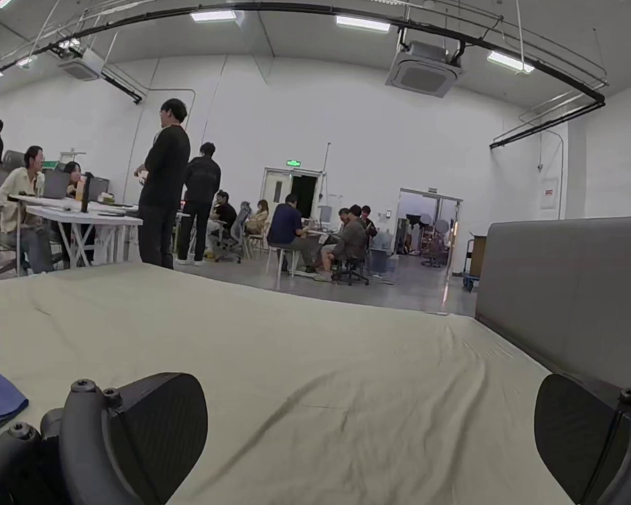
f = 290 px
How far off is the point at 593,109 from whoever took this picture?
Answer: about 299.9 cm
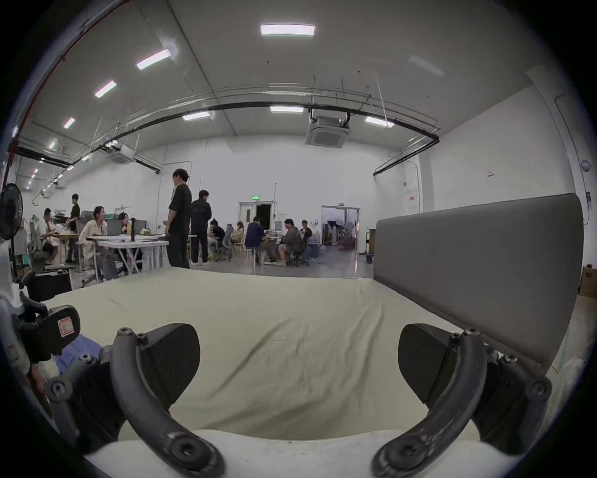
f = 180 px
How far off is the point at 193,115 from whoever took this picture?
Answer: about 476.6 cm
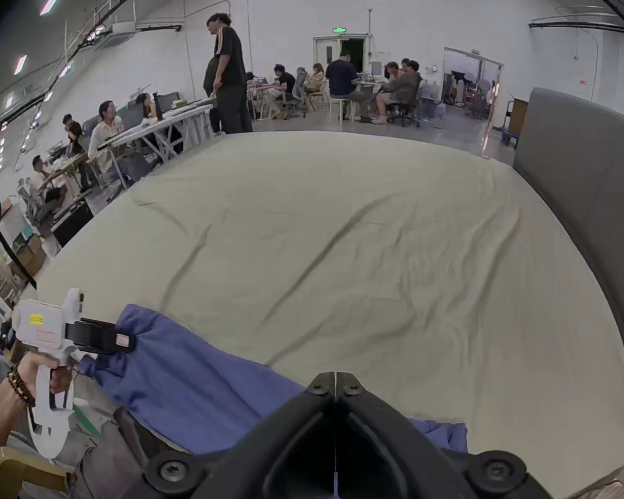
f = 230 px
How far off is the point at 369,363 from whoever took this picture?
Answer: about 29.6 cm
